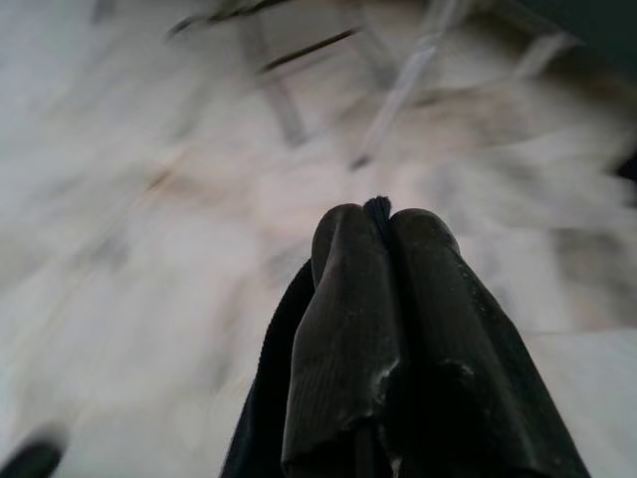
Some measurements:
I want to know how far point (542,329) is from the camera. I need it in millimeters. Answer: 917
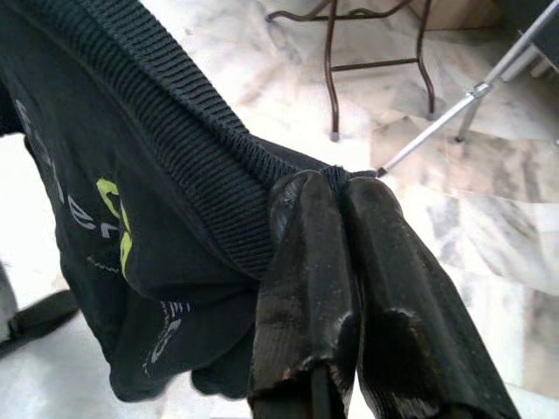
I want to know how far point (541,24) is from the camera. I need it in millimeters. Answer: 813
